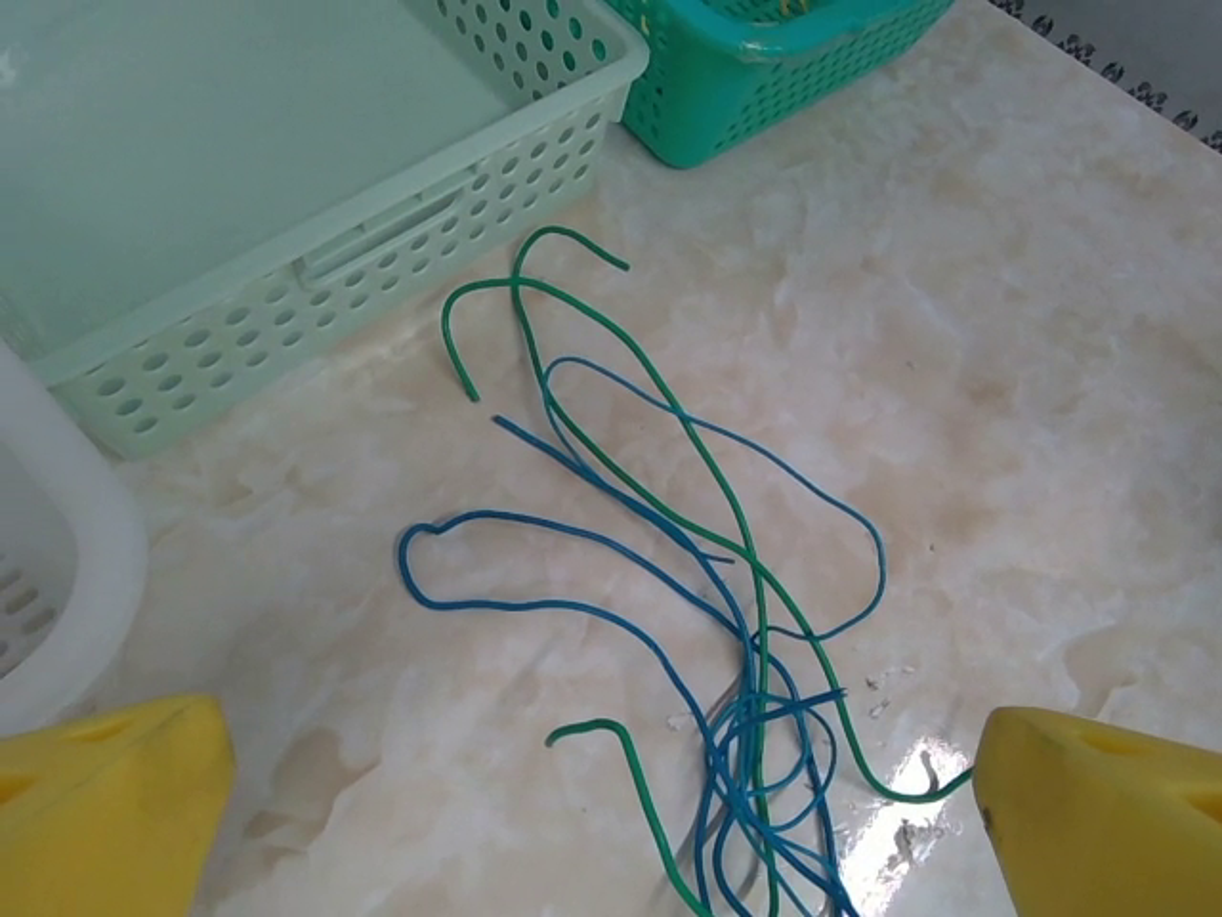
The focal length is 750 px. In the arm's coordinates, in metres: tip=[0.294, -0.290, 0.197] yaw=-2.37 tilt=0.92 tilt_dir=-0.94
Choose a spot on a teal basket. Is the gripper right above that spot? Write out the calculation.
Teal basket: pixel (736, 65)
Going straight down, the gripper lands at: (509, 795)
Error right in the image ≈ 0.068 m
Error up in the image ≈ 0.262 m
Image right, in the arm's axes = (cos(yaw), sin(yaw)) = (cos(-2.37), sin(-2.37)) = (-0.717, -0.697)
Image up, in the arm's axes = (-sin(yaw), cos(yaw)) = (0.697, -0.717)
Move = error right × image right + error up × image up = 0.068 × (-0.717, -0.697) + 0.262 × (0.697, -0.717) = (0.134, -0.235) m
Goal = tip + move = (0.294, -0.290) + (0.134, -0.235) = (0.428, -0.525) m
Distance to move = √(0.134² + (-0.235)²) = 0.271 m
Lined up (within 0.02 m)? 0.271 ≥ 0.02, so no
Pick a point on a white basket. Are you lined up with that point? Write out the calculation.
White basket: pixel (52, 577)
Going straight down, the gripper lands at: (509, 795)
Error right in the image ≈ -0.163 m
Error up in the image ≈ 0.066 m
Image right, in the arm's axes = (cos(yaw), sin(yaw)) = (cos(-2.37), sin(-2.37)) = (-0.717, -0.697)
Image up, in the arm's axes = (-sin(yaw), cos(yaw)) = (0.697, -0.717)
Move = error right × image right + error up × image up = -0.163 × (-0.717, -0.697) + 0.066 × (0.697, -0.717) = (0.163, 0.066) m
Goal = tip + move = (0.294, -0.290) + (0.163, 0.066) = (0.457, -0.224) m
Distance to move = √(0.163² + 0.066²) = 0.176 m
Lined up (within 0.02 m)? 0.176 ≥ 0.02, so no
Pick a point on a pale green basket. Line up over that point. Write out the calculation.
Pale green basket: pixel (239, 176)
Going straight down, the gripper lands at: (509, 795)
Error right in the image ≈ -0.136 m
Error up in the image ≈ 0.253 m
Image right, in the arm's axes = (cos(yaw), sin(yaw)) = (cos(-2.37), sin(-2.37)) = (-0.717, -0.697)
Image up, in the arm's axes = (-sin(yaw), cos(yaw)) = (0.697, -0.717)
Move = error right × image right + error up × image up = -0.136 × (-0.717, -0.697) + 0.253 × (0.697, -0.717) = (0.274, -0.087) m
Goal = tip + move = (0.294, -0.290) + (0.274, -0.087) = (0.568, -0.377) m
Distance to move = √(0.274² + (-0.087)²) = 0.287 m
Already lined up (within 0.02 m)? 0.287 ≥ 0.02, so no
